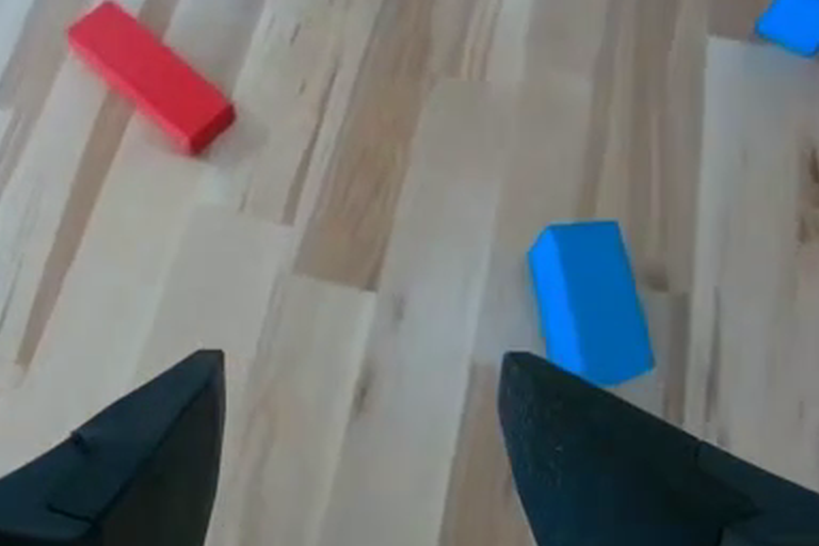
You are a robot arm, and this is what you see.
Prompt: A bar sliding in from the right side of the image would reach which one last, the red bar or the blue block at (589, 299)?
Response: the red bar

Prompt: If the arm must grab whichever item is horizontally nearer the left edge of the image, which does it take, the red bar or the blue block at (589, 299)?
Response: the red bar

Prompt: With a dark bar growing down from the image's top, would the blue block at (589, 299) stay uncovered longer than the red bar?
Response: yes

